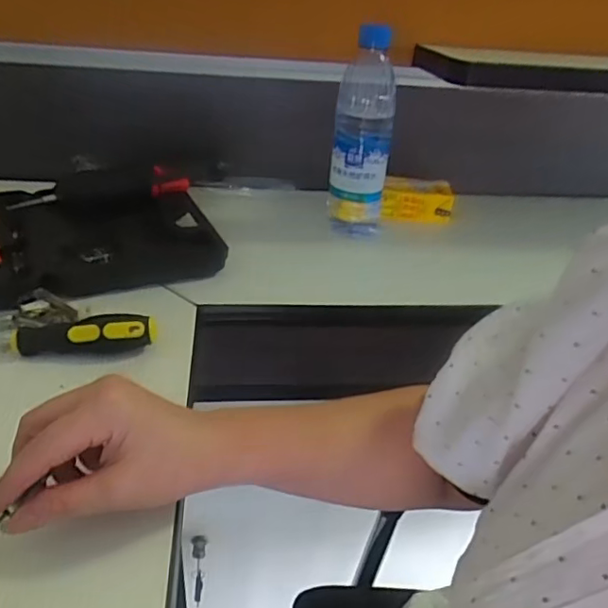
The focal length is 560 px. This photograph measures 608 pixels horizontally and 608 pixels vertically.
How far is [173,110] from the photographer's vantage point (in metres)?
0.682

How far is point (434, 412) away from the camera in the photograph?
0.353 m

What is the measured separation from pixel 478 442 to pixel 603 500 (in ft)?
0.293

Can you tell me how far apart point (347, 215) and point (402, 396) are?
1.033 ft

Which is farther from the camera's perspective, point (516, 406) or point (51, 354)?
point (51, 354)

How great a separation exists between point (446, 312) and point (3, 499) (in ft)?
1.329

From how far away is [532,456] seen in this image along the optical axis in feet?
0.960

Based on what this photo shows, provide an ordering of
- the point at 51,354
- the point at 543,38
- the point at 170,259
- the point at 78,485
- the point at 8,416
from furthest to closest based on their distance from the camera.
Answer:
the point at 543,38, the point at 170,259, the point at 51,354, the point at 8,416, the point at 78,485

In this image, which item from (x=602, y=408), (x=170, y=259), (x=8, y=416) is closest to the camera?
(x=602, y=408)

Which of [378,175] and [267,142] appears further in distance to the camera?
[267,142]

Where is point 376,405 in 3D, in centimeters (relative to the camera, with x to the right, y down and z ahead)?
(5.2, 7.3, 39.9)

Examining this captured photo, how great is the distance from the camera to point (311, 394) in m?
0.635

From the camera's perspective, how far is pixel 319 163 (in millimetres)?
733

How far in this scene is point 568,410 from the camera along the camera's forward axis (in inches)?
10.73

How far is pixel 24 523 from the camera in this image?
11.07 inches

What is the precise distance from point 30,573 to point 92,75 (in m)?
0.564

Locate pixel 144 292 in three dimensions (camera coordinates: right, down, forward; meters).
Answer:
(-0.150, -0.011, 0.525)

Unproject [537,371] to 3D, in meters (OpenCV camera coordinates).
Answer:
(0.115, 0.033, 0.274)

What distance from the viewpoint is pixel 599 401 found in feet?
0.849

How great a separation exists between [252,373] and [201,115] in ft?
1.070

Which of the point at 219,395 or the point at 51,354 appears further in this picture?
the point at 219,395

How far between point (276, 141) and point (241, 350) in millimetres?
294

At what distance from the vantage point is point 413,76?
707 mm
